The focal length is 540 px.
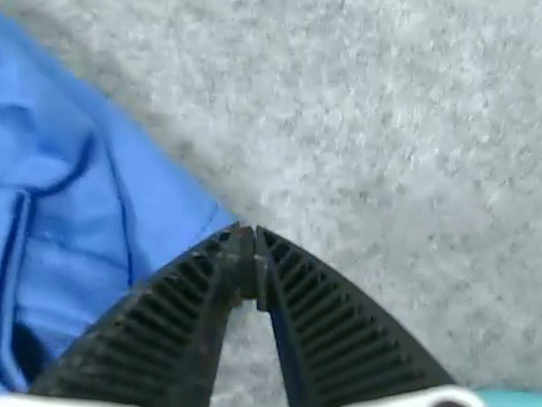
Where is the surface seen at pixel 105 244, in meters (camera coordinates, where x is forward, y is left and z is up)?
(0.156, 0.047, -0.011)

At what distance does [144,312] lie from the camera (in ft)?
0.330

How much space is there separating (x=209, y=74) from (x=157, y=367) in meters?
0.095

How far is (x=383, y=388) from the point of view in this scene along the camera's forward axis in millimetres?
86

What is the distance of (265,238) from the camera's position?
0.131 m

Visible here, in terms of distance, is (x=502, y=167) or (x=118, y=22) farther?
(x=502, y=167)

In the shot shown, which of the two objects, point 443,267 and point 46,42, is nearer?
point 46,42

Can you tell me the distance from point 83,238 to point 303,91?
7.8cm

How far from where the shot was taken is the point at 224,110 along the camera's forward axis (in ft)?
0.538

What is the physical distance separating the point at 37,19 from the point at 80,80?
0.96 inches

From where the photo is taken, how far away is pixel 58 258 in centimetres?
15.5

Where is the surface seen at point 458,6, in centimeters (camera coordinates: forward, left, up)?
(16.1, -5.7, 6.0)

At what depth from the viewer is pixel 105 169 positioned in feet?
0.488

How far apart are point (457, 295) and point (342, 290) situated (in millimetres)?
103

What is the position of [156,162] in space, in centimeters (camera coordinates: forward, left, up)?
(15.0, 3.2, 1.1)

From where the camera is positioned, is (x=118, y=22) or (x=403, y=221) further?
(x=403, y=221)

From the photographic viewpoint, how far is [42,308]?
15.6 cm

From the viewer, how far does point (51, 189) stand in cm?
15.0

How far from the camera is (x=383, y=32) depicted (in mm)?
161

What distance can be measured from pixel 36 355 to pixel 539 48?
17.9cm

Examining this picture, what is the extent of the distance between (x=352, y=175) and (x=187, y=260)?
0.251 ft
